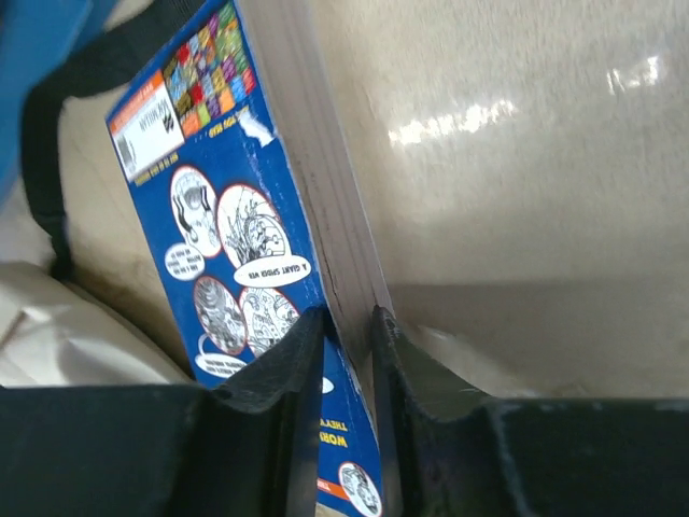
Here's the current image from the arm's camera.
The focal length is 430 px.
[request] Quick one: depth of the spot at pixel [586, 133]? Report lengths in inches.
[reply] 3.9 in.
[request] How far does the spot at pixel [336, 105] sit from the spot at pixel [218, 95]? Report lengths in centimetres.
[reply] 3.9 cm.
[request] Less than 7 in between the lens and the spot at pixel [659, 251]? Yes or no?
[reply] Yes.
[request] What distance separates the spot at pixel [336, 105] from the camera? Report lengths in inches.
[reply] 5.6 in.
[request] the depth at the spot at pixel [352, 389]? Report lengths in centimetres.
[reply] 14.4 cm.
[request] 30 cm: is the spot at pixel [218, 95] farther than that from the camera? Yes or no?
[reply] No.
